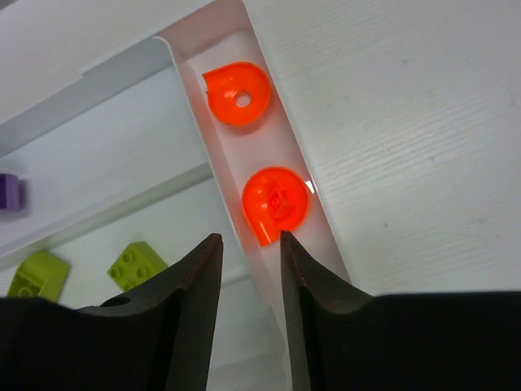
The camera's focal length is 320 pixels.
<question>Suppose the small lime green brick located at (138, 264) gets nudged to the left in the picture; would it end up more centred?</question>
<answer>no</answer>
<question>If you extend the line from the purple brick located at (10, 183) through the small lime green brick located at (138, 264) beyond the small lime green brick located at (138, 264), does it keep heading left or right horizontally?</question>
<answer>right</answer>
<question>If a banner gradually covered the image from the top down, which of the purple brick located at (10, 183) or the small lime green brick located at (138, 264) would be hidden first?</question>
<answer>the purple brick</answer>
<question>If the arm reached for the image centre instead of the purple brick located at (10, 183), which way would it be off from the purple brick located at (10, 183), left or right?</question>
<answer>right</answer>
